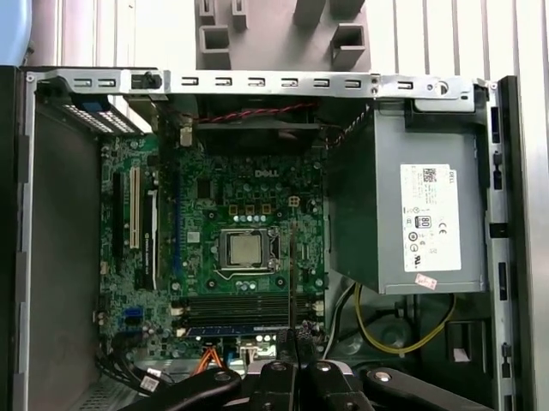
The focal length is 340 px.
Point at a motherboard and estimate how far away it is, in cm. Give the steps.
Pixel: (214, 252)
Opposite edges: (101, 245), (326, 251)
Apparent size = sqrt((326 - 101)**2 + (251 - 245)**2) = 225 px
True size ~ 24.5 cm
Depth = focal length * true size / apparent size = 340 * 24.5 / 225 = 37.0 cm
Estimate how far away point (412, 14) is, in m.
0.421
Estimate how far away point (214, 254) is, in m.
0.372
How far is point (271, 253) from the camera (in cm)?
37.4
